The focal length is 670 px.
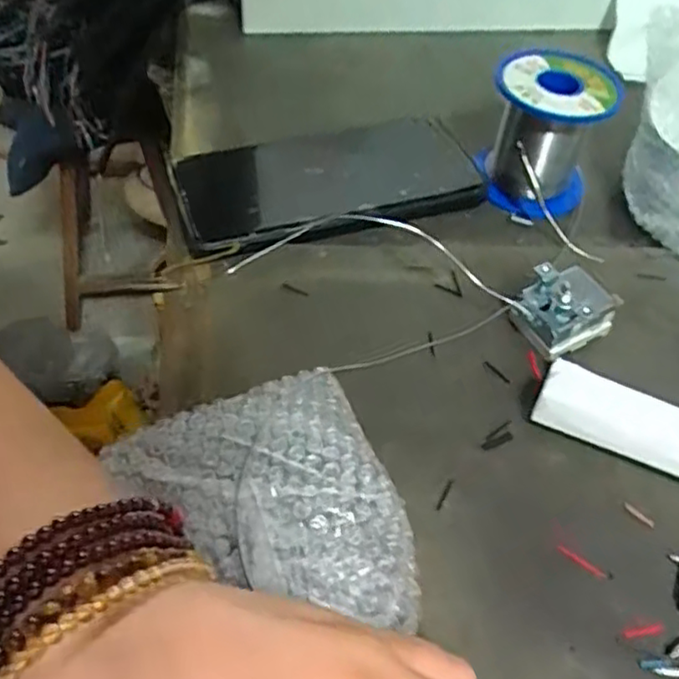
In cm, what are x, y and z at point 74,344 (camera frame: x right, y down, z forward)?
(-42.2, 0.7, 106.0)

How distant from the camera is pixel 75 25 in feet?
1.653

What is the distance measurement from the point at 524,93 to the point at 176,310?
209 millimetres

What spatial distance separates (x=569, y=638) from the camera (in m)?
0.229

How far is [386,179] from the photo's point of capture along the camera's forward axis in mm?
452

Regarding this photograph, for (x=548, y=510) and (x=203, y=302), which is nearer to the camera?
(x=548, y=510)

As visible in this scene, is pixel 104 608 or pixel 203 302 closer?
pixel 104 608

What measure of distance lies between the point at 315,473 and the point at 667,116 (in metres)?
0.269

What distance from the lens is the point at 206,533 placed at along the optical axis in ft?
0.717

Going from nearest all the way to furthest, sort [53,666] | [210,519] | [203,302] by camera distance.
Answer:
[53,666] → [210,519] → [203,302]

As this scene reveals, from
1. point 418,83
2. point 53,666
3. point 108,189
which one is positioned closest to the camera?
point 53,666

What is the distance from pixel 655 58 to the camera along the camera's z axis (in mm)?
380

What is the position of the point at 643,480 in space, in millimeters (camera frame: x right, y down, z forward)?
(122, 57, 269)

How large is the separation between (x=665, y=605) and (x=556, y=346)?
11.3cm

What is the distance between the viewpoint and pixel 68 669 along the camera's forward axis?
14.5 cm

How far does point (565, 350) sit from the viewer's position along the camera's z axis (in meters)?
0.306

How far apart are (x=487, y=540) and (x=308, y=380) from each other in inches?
3.66

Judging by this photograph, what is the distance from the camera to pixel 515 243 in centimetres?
36.5

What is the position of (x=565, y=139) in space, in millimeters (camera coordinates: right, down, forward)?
(124, -109, 365)

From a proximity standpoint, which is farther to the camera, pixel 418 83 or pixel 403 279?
pixel 418 83

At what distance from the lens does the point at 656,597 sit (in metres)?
0.241

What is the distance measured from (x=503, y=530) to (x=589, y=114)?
21.9 cm

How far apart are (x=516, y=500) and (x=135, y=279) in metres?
0.951
